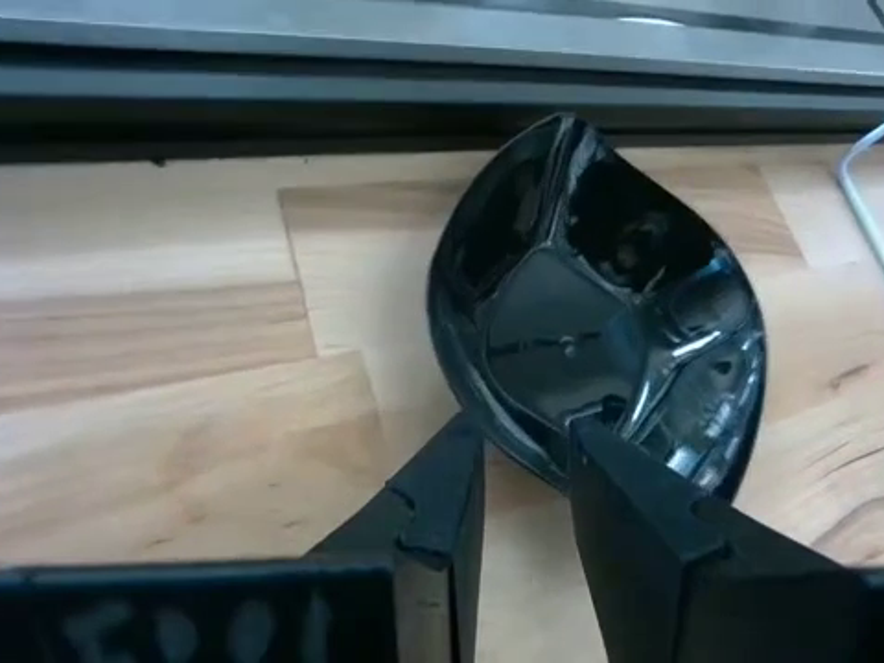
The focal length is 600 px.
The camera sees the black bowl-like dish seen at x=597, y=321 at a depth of 15cm.
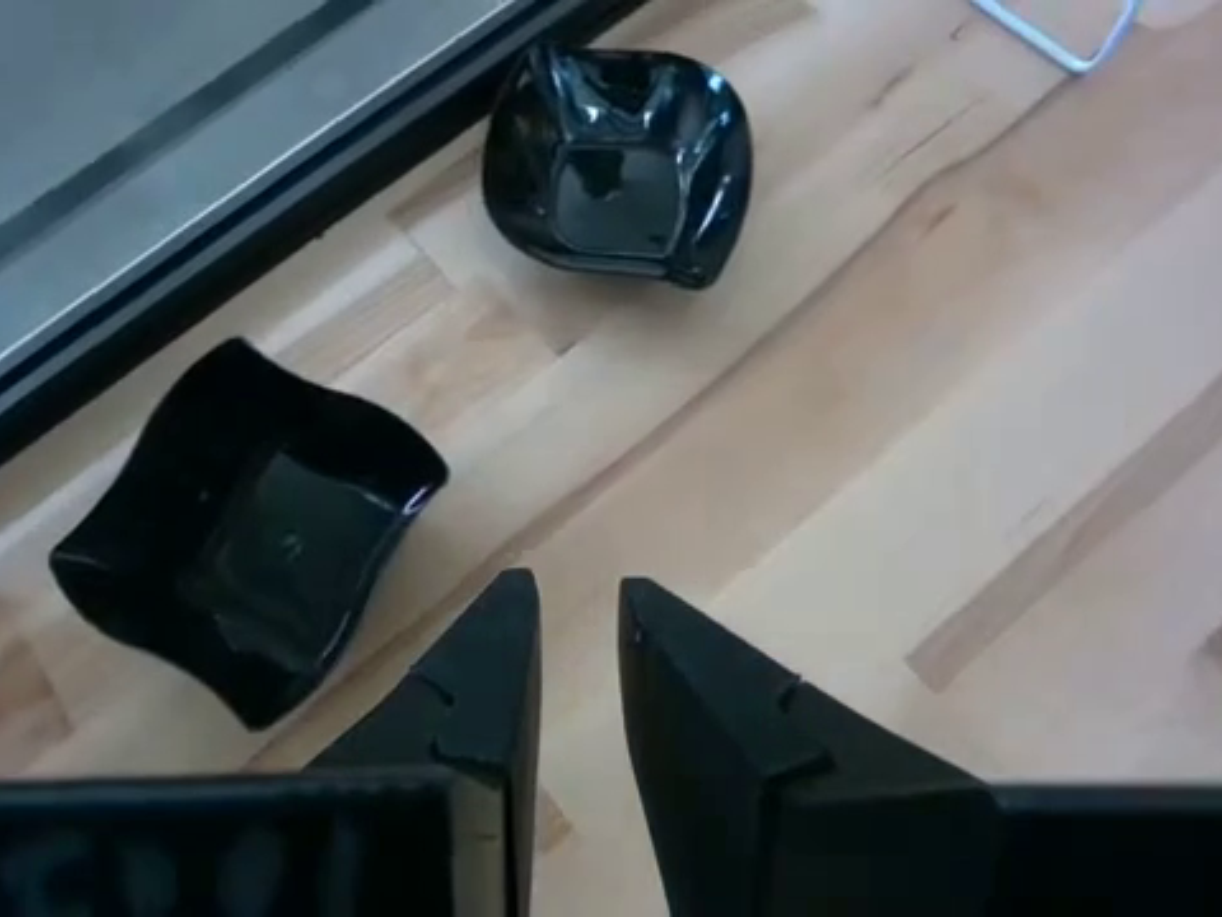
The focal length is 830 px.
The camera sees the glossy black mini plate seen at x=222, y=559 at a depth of 25cm.
